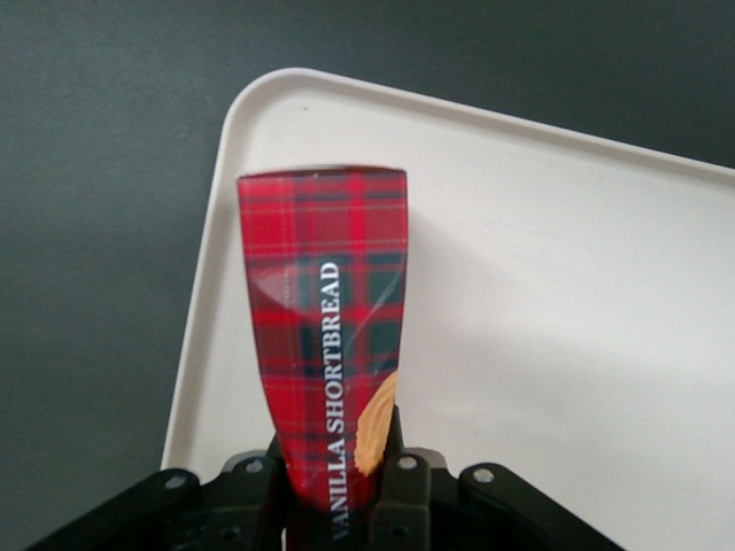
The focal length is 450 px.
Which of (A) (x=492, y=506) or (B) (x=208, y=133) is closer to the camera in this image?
(A) (x=492, y=506)

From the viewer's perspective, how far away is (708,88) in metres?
0.217

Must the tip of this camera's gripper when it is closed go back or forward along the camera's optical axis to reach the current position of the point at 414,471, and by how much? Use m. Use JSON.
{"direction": "back", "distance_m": 0.051}

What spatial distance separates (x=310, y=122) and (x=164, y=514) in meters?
0.173

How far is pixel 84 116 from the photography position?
0.696 feet

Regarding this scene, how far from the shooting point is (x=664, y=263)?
0.224m

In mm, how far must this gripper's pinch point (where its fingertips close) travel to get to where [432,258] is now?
96

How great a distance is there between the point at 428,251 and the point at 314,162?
7.1cm

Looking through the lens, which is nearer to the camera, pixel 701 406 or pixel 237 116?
pixel 237 116

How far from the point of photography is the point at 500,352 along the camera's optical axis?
8.89 inches

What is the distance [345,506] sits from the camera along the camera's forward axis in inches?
4.37

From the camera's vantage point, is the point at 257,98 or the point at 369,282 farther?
the point at 257,98

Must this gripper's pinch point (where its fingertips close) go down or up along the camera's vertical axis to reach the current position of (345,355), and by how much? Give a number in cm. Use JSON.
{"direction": "up", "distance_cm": 3.5}

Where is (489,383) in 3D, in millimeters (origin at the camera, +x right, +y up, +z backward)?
(61, -52, -227)

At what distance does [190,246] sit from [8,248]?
0.088m

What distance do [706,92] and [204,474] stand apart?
1.036 ft

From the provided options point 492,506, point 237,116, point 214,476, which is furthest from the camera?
point 214,476

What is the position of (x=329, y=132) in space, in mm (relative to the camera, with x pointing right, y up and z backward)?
(-20, 72, -215)

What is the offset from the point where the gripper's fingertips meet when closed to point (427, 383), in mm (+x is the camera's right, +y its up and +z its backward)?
(41, 0, -63)

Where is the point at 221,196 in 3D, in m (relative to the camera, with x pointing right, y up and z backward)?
(-0.071, 0.040, -0.211)

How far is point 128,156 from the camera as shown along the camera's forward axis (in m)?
0.215

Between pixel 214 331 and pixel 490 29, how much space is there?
20.0 cm

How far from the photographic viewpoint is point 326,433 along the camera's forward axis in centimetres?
10.7

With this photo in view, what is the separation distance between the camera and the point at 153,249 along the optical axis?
21.9 cm

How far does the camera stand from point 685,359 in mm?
229

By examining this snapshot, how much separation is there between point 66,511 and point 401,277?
24.0 cm

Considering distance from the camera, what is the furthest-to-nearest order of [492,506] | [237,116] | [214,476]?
[214,476], [237,116], [492,506]
